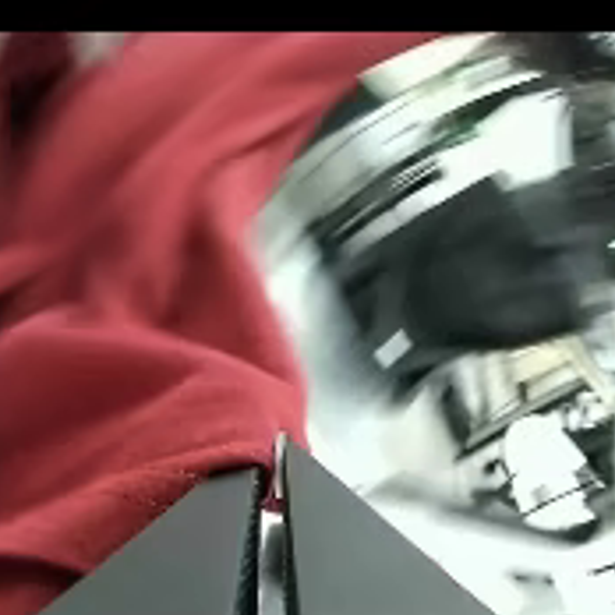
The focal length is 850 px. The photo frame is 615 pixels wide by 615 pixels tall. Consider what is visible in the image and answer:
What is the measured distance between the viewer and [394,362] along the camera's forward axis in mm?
2154

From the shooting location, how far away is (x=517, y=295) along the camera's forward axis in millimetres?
2095

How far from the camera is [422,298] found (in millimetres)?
2125

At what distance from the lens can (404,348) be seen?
7.048 ft

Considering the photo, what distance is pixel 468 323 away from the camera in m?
2.12

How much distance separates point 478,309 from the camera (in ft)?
6.92

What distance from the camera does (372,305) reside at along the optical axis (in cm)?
213.9

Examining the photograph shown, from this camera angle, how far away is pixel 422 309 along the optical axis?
212.9cm
